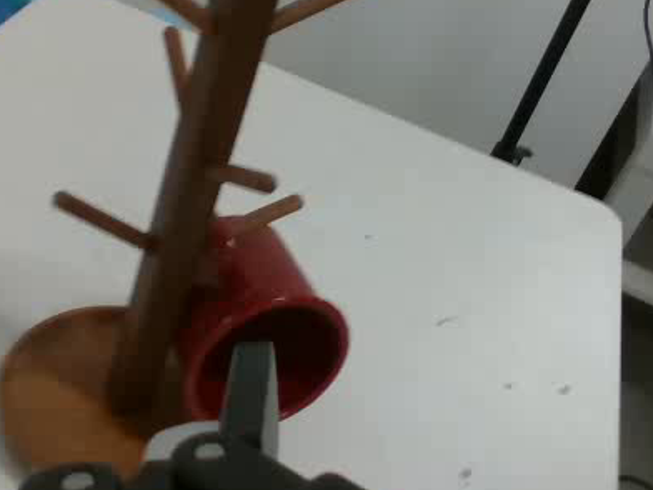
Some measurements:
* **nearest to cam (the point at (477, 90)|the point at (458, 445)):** the point at (458, 445)
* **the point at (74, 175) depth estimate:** 756 millimetres
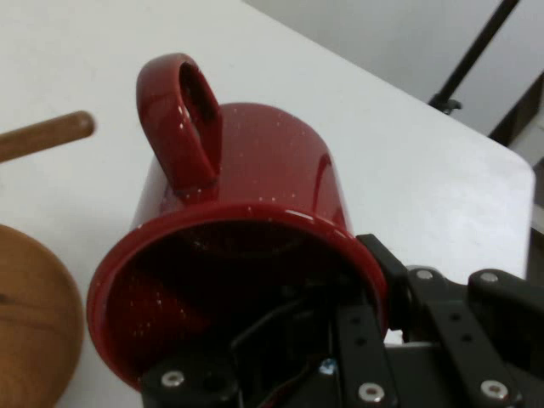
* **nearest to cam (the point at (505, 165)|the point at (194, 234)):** the point at (194, 234)
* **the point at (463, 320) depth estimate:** 116 millimetres
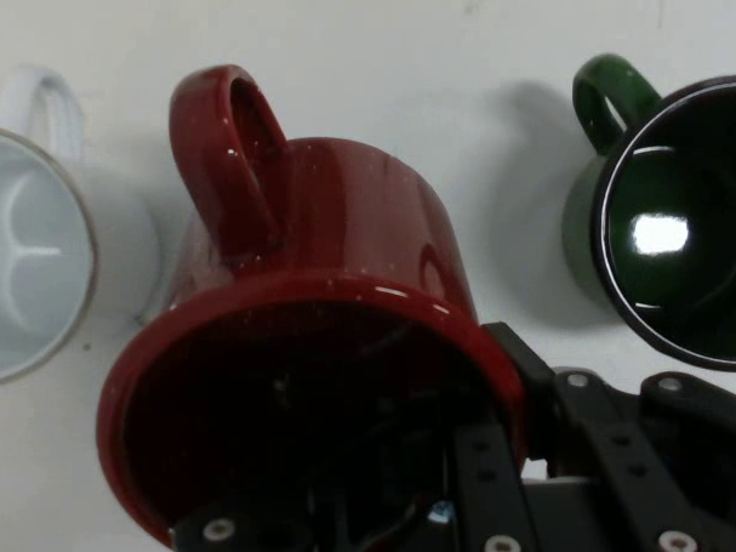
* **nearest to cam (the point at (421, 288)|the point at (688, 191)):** the point at (421, 288)
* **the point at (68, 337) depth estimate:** 258 millimetres
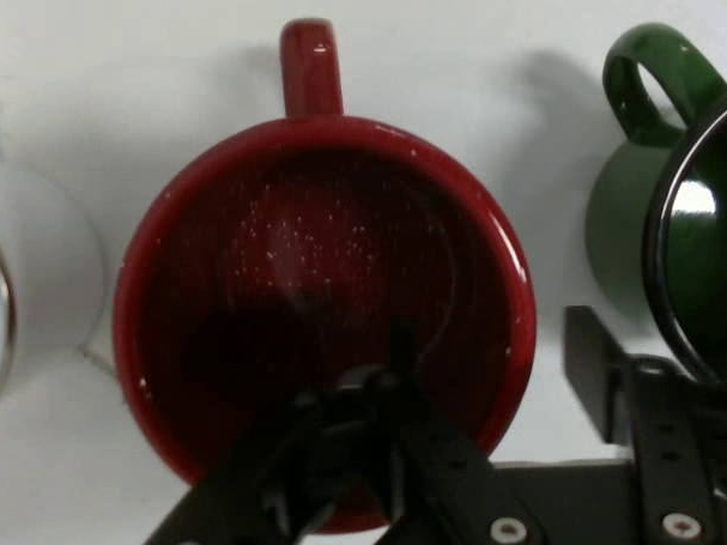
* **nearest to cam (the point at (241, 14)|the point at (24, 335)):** the point at (24, 335)
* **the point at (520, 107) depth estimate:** 251 millimetres
